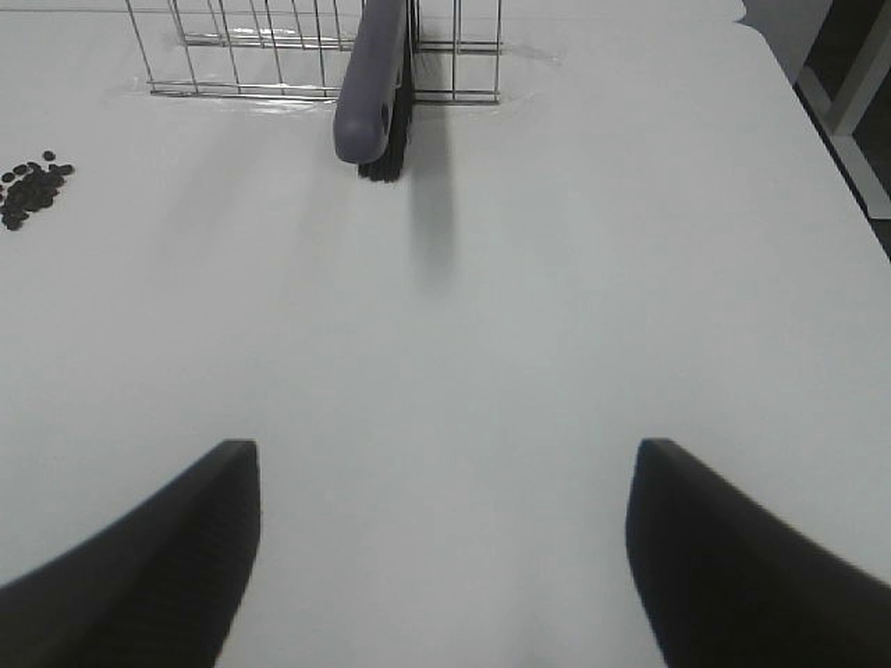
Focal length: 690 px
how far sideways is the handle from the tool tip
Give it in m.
0.036 to the left
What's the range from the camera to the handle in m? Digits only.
0.356
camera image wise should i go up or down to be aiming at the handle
up
